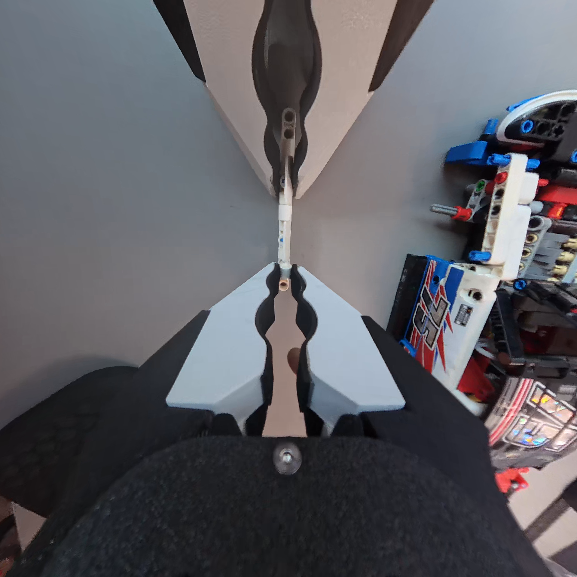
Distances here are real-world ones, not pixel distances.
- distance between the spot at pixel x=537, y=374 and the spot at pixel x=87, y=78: 27.7 centimeters
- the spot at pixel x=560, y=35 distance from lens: 12.7 centimeters
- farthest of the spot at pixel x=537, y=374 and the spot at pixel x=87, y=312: the spot at pixel x=87, y=312
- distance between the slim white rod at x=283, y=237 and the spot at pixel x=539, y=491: 41.2 centimeters
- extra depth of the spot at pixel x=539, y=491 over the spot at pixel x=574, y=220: 13.7 centimeters
